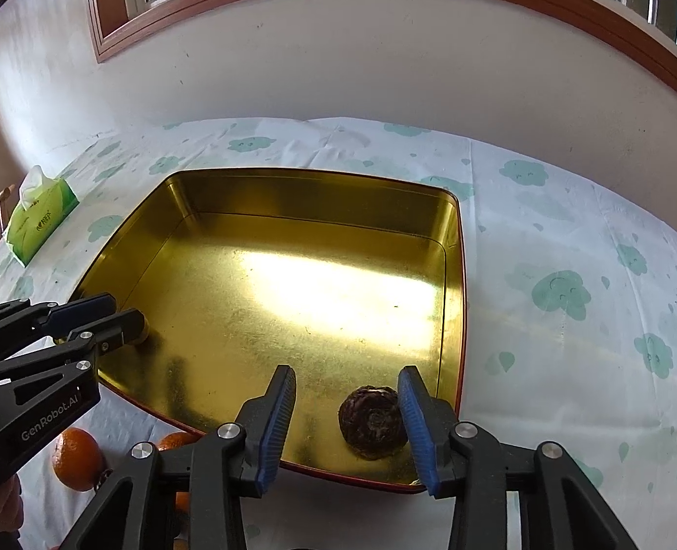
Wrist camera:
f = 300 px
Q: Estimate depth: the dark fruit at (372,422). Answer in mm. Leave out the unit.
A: 122
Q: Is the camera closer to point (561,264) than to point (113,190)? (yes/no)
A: yes
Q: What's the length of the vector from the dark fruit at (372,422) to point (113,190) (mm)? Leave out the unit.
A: 440
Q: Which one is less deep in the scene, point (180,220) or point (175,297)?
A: point (175,297)
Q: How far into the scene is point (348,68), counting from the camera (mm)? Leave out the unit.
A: 421
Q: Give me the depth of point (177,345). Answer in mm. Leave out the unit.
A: 175
